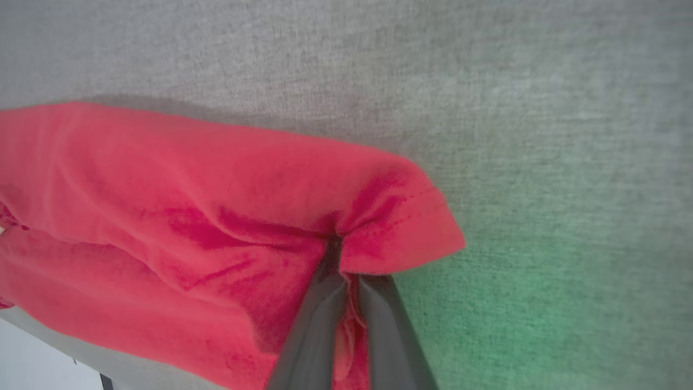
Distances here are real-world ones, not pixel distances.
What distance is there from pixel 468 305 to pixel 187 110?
12.9 centimetres

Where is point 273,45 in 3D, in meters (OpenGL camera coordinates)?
(-0.025, 0.052, -0.093)

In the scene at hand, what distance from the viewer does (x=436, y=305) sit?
8.8 centimetres

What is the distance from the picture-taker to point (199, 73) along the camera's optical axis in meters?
0.105

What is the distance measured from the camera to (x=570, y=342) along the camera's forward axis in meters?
0.076

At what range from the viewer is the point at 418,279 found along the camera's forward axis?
3.47 inches

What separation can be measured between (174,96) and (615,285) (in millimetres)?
166

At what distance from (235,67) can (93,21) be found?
3.81 inches

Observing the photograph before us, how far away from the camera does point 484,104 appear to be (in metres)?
0.074

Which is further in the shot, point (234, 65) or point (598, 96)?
point (234, 65)

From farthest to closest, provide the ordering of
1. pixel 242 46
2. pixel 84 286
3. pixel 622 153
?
pixel 84 286 → pixel 242 46 → pixel 622 153

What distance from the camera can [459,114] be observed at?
0.076m

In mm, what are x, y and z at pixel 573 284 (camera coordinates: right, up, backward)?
(64, -25, -73)

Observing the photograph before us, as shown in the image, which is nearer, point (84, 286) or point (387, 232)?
point (387, 232)

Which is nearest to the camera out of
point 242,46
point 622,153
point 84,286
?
point 622,153

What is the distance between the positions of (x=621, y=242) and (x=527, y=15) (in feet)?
0.214

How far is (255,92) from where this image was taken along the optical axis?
9.7cm

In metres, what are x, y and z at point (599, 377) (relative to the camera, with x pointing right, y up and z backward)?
(0.076, -0.055, -0.075)

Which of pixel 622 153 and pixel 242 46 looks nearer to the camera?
pixel 622 153

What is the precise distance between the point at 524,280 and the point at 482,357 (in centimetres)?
3.1

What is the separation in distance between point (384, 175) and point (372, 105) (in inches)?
0.96

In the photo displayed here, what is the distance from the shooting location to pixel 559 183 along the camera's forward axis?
0.232ft

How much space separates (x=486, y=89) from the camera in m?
0.073
